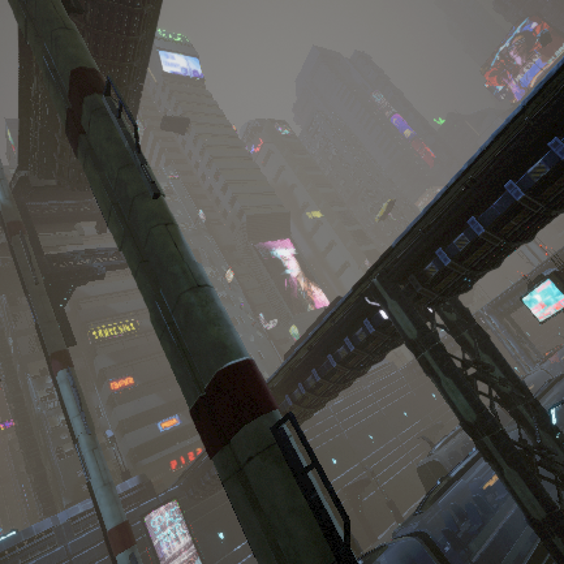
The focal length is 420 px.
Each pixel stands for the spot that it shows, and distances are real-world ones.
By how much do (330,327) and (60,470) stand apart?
116 ft

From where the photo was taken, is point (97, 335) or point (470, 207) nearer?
point (470, 207)

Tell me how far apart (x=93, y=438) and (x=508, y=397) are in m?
18.4

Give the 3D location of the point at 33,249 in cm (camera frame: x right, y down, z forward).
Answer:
(-1504, -196, 2669)

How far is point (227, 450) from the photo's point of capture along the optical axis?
26.9 feet

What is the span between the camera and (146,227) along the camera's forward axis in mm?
9382

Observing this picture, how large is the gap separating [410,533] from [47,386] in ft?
135

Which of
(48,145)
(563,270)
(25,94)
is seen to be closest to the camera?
(563,270)

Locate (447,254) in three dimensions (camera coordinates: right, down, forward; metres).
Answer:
(4.88, -0.79, 11.89)

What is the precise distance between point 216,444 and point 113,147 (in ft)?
23.4

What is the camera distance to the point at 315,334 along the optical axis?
1664cm

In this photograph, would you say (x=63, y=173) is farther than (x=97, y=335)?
No

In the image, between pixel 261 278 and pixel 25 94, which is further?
pixel 261 278

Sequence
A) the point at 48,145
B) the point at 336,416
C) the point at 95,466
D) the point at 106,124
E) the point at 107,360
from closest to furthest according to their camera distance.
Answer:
the point at 106,124
the point at 95,466
the point at 48,145
the point at 336,416
the point at 107,360

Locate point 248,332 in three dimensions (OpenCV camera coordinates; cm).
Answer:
(-460, 725, 5966)

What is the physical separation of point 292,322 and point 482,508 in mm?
49228

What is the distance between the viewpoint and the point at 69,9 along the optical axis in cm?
1446

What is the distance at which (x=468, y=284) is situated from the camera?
1328 cm

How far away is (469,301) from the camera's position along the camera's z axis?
72.5 meters

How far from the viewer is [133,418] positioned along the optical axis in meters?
44.0

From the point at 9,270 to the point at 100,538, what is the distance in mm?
27719

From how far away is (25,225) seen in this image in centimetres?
2744

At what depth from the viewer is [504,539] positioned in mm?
15345
